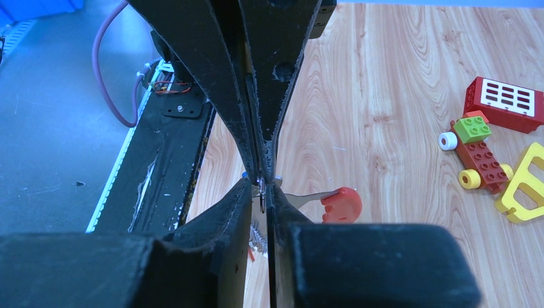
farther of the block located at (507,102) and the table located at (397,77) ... the table
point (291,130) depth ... 46 cm
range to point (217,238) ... 7 cm
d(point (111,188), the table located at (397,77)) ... 52 cm
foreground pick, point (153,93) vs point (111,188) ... point (111,188)
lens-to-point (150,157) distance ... 44 cm
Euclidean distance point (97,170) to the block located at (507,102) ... 65 cm
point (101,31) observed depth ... 36 cm
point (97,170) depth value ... 44 cm
